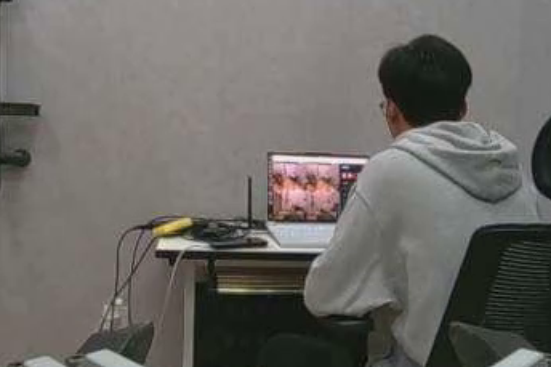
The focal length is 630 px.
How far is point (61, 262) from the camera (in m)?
2.148
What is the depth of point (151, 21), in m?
2.099
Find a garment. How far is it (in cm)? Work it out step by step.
Pixel: (449, 178)
Opposite edges: (363, 314), (495, 131)
Size in pixels = √((495 - 363)² + (314 - 131)²) = 226 px
True size ≈ 43.7 cm
Distance from the camera = focal length · true size / size in pixels = 630 · 43.7 / 226 = 121.8 cm
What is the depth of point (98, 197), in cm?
213.9
